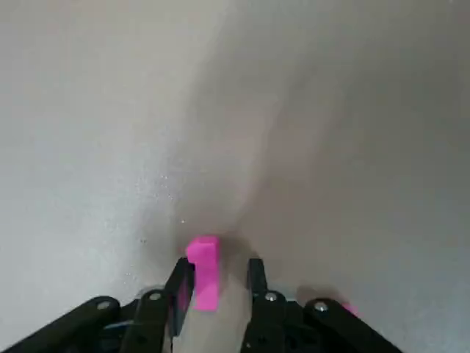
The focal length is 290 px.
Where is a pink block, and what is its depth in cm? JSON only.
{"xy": [203, 249], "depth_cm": 14.8}
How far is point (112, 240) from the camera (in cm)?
15.7
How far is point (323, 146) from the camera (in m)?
0.149
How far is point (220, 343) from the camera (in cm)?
16.4
